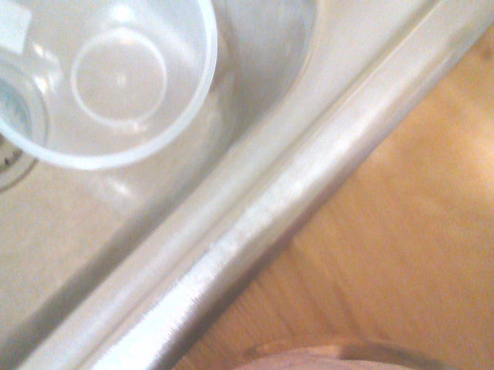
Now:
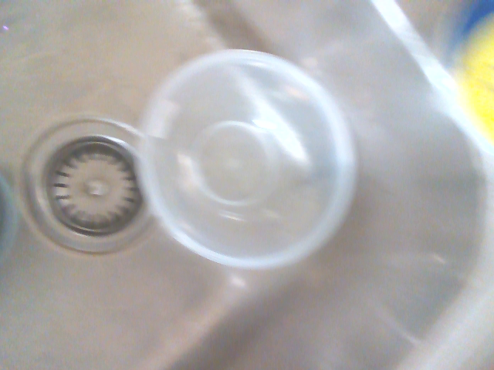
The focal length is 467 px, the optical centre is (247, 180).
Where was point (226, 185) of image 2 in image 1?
[117, 106]
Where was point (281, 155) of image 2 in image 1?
[170, 61]
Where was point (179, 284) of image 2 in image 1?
[76, 221]
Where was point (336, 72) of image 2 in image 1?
out of view
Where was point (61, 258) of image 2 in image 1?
out of view
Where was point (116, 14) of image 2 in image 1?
out of view
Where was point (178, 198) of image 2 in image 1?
[56, 123]
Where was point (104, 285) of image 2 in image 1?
out of view
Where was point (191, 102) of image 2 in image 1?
[52, 14]
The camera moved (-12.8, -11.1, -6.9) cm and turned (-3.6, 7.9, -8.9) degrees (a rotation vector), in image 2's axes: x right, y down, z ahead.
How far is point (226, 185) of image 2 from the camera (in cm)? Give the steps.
In image 1: (117, 106)
Lens distortion: small
Corrected for the turn = (117, 106) rotated by (3.6, -7.9, 8.9) degrees = (59, 46)
Parallax in x = 59 - 226 = -167 px
Pixels from centre = 59 - 247 = -188 px
Depth = (focal length × move right - pixels from centre × move ahead) / parallax = (467 × (-12.8) - (-188) × (-6.9)) / (-167) = (-5977.6 - 1297.2) / (-167) = -7274.8 / (-167) = 43.6 cm
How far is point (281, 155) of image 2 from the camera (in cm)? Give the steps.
In image 1: (170, 61)
Lens distortion: small
Corrected for the turn = (170, 61) rotated by (3.6, -7.9, 8.9) degrees = (123, 9)
Parallax in x = 123 - 281 = -158 px
Pixels from centre = 123 - 247 = -124 px
Depth = (focal length × move right - pixels from centre × move ahead) / parallax = (467 × (-12.8) - (-124) × (-6.9)) / (-158) = (-5977.6 - 855.6) / (-158) = -6833.2 / (-158) = 43.2 cm
